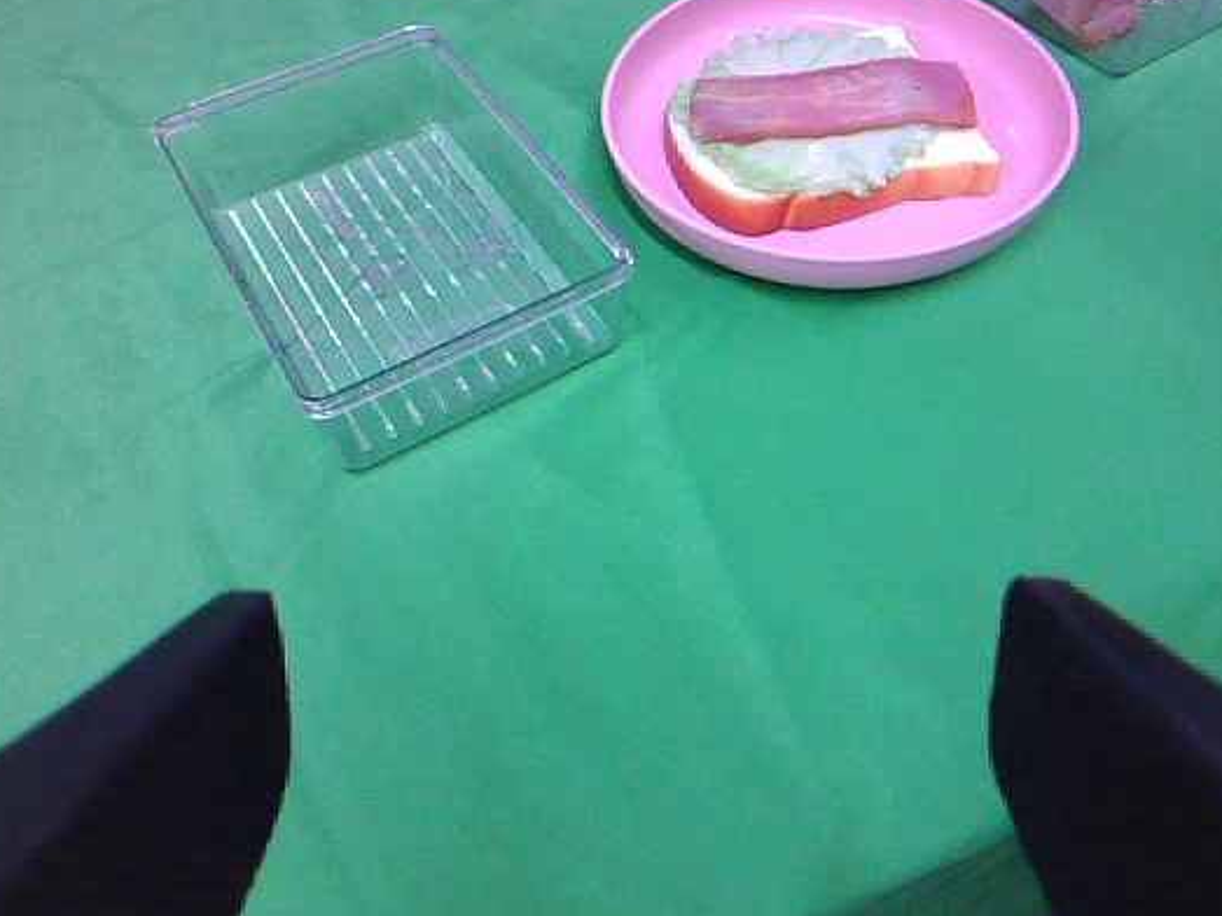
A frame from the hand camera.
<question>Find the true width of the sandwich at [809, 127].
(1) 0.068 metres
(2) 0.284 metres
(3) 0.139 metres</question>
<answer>3</answer>
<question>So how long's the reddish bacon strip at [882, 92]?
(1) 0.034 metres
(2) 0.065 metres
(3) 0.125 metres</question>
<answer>3</answer>
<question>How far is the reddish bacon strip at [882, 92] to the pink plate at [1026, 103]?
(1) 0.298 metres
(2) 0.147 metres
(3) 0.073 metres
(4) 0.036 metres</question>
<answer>3</answer>
